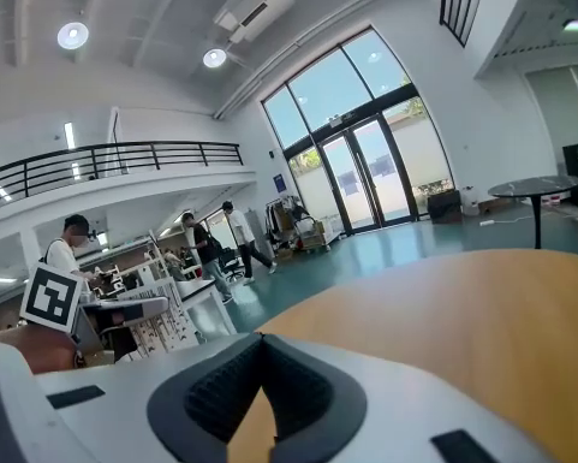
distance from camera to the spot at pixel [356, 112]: 10 feet
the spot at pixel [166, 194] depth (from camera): 9 feet
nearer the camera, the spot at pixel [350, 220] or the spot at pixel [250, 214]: the spot at pixel [350, 220]
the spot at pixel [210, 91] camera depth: 13 feet
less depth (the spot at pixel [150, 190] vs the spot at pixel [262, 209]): the spot at pixel [150, 190]
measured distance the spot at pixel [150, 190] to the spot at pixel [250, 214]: 8 feet
